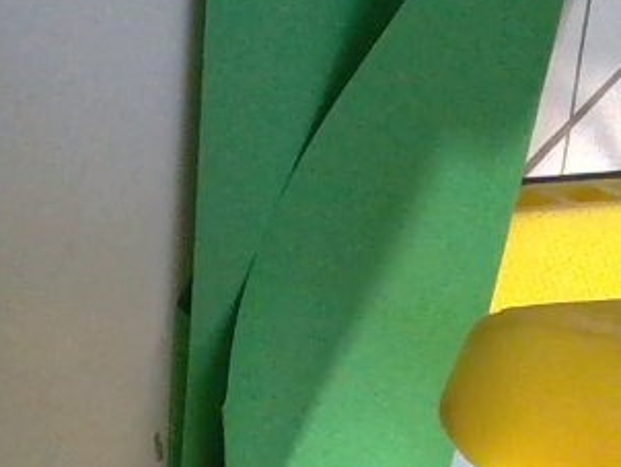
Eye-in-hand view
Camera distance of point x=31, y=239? ~6.4 cm.
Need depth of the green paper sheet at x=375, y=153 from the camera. ~9.9 cm.
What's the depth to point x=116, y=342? ~7.7 cm.
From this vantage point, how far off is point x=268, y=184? ~8.9 cm.
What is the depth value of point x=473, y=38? ~10.3 cm.
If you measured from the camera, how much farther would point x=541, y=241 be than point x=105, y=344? ~5.2 cm.
